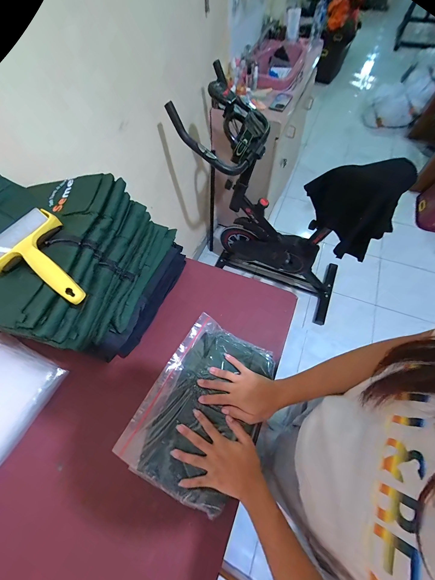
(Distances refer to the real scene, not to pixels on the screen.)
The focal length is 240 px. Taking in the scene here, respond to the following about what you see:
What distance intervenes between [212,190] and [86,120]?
0.741m

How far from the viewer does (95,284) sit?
36.9 centimetres

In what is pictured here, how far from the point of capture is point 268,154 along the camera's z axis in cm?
135.4

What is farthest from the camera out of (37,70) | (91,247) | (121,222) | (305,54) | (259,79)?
(305,54)

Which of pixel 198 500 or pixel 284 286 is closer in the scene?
pixel 198 500

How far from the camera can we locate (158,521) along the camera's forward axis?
0.395m

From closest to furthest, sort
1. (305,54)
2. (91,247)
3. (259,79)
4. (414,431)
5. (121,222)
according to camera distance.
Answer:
(414,431)
(91,247)
(121,222)
(259,79)
(305,54)

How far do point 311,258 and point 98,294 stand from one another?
46.67 inches

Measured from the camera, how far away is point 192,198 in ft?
4.655

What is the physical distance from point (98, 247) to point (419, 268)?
219.2 cm

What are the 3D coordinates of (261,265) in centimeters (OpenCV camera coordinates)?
(29.3, -16.5, 157.6)

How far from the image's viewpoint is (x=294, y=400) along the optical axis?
0.398 m

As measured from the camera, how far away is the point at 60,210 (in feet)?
1.387

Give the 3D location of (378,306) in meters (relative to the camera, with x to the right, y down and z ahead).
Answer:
(1.049, 0.107, 1.549)

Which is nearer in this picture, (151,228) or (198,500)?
(198,500)

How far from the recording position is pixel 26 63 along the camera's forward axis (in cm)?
88.6

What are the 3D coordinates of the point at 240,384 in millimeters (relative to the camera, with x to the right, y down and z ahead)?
(43, 175, 438)

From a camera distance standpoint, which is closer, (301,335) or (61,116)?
(61,116)

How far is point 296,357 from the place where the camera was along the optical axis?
1.245 m

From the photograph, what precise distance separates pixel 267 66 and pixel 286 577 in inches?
87.27

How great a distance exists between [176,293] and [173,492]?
37.9 centimetres

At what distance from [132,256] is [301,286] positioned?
4.380 feet

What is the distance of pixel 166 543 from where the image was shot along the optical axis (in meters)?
0.376
